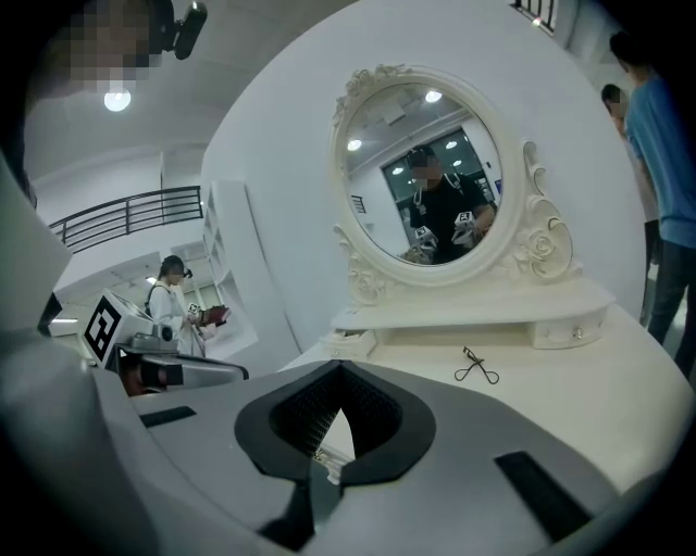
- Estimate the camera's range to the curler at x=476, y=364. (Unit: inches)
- about 10.6 in
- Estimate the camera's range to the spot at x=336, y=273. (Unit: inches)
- about 27.9 in
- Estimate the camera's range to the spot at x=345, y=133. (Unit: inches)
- about 17.8 in
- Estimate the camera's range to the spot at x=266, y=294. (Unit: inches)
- about 41.9 in
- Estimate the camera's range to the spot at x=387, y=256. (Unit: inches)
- about 19.8 in
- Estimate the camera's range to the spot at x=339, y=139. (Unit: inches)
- about 18.2 in
